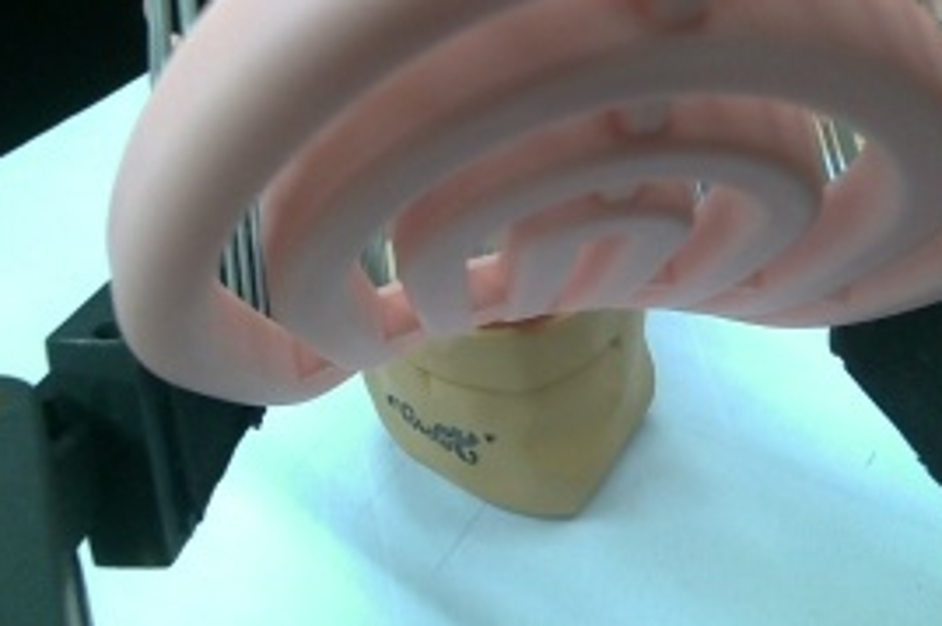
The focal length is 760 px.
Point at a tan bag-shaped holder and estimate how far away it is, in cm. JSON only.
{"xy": [513, 403], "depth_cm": 17.7}
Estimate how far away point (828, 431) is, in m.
0.217
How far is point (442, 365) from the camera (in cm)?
17.8
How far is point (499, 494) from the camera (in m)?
0.204
